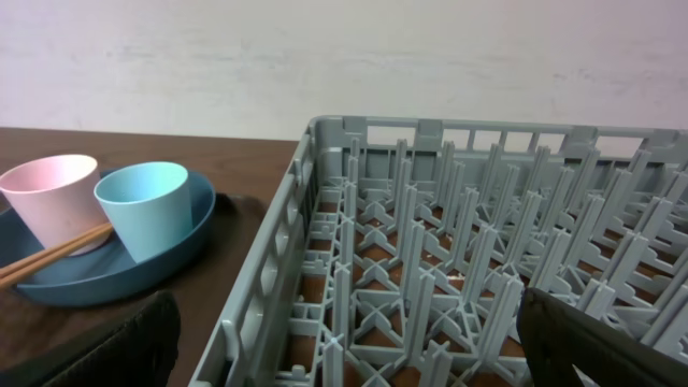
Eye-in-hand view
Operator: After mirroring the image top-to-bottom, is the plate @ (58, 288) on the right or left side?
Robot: Left.
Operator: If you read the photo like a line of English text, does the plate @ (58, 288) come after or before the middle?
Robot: Before.
